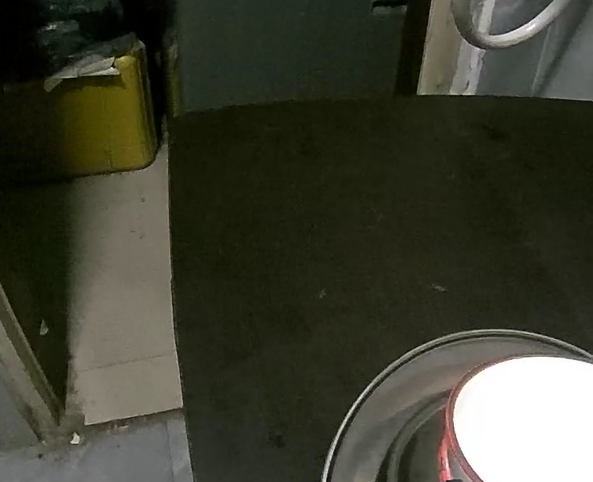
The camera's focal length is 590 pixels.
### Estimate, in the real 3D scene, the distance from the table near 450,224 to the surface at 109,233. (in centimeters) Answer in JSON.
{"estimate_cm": 127.1}

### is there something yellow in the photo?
yes, there's a yellow container near the top left.

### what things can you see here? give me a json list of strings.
["dark flat surface", "yellow container", "round metallic rim", "bright white round thing with a red edge", "curved white tube", "pale floor"]

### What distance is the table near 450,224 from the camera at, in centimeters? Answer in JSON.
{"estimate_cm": 35.5}

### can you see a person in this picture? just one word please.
no

